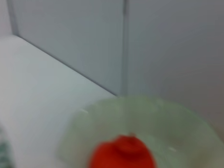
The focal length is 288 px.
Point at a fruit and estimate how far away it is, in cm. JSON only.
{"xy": [123, 164], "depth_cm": 35.0}
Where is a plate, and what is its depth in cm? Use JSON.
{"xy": [191, 139], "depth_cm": 42.3}
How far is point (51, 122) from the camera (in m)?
0.495
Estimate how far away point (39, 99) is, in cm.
55.0
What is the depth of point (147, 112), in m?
0.463
